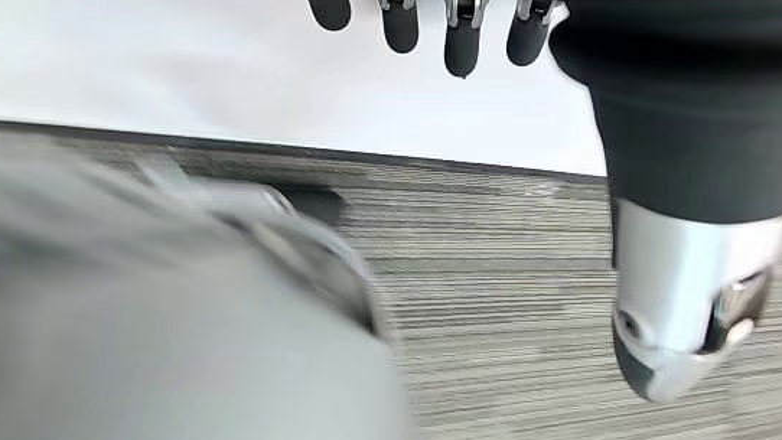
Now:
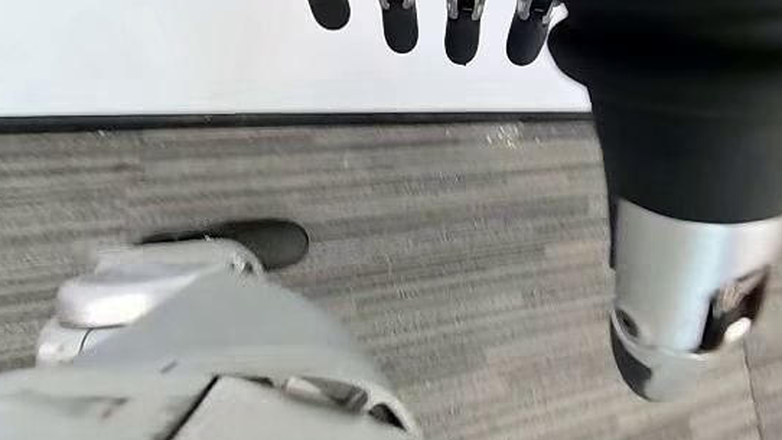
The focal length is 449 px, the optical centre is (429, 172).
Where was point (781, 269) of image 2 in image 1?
[774, 348]
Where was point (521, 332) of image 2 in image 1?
[532, 385]
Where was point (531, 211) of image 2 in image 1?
[557, 269]
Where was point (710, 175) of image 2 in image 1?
on the gripper
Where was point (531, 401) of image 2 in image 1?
out of view
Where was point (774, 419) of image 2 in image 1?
out of view
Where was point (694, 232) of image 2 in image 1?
on the gripper
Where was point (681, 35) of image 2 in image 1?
on the gripper
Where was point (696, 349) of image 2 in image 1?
on the gripper
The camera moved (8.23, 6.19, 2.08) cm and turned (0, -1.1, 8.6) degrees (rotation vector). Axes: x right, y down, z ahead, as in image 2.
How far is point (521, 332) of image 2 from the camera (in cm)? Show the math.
Match in image 1: (532, 385)
Lens distortion: small
Without the rotation = (532, 385) rotated by (0, 1.1, -8.6) degrees = (572, 368)
Parallax in x = 572 − 521 = 51 px
Pixels from centre = 572 − 429 = 143 px
Depth = (focal length × move right − pixels from centre × move ahead) / parallax = (449 × 8.23 − 143 × 2.08) / 51 = (3695.27 − 297.44) / 51 = 3397.83 / 51 = 66.6 cm
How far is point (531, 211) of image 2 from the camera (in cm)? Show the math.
Match in image 1: (557, 269)
Lens distortion: small
Without the rotation = (557, 269) rotated by (0, 1.1, -8.6) degrees = (580, 249)
Parallax in x = 580 − 531 = 49 px
Pixels from centre = 580 − 429 = 151 px
Depth = (focal length × move right − pixels from centre × move ahead) / parallax = (449 × 8.23 − 151 × 2.08) / 49 = (3695.27 − 314.08) / 49 = 3381.19 / 49 = 69.0 cm
